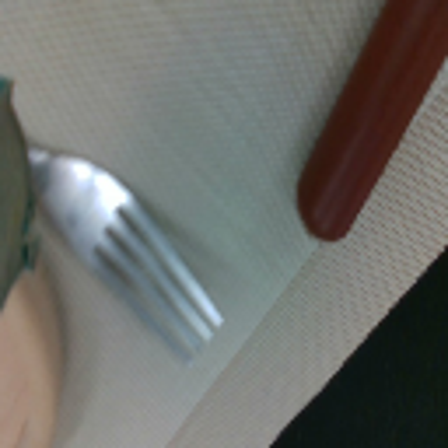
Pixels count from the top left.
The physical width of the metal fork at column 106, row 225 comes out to 2.5 centimeters.
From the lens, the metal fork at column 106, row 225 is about 13.4 centimeters away.
